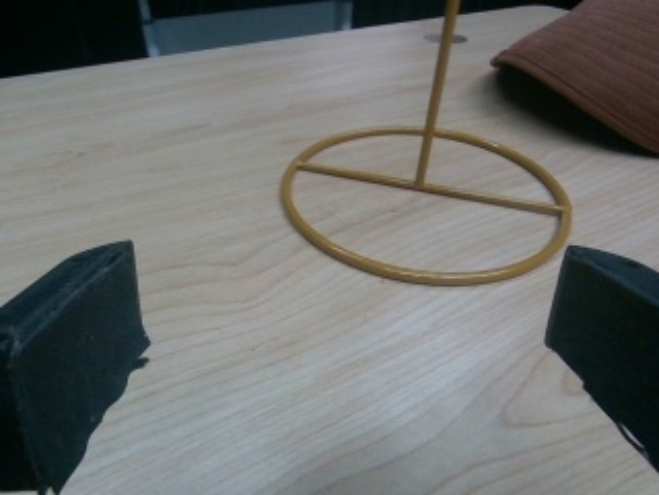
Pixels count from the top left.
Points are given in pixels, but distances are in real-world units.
distance from the spot at [606, 83] to the spot at [161, 23] is roughly 1.612 m
distance from the spot at [322, 128] to the spot at [509, 211] is roughly 0.150 m
distance from the spot at [27, 384] to the spot at [95, 460] is roughly 0.097 m
The distance from the camera to the spot at [509, 211] is 0.253 m.
The camera's distance to the spot at [95, 460] comes out to 0.136 m.
Depth-wise, the spot at [161, 23] exceeds the spot at [322, 128] by 1.209 m.
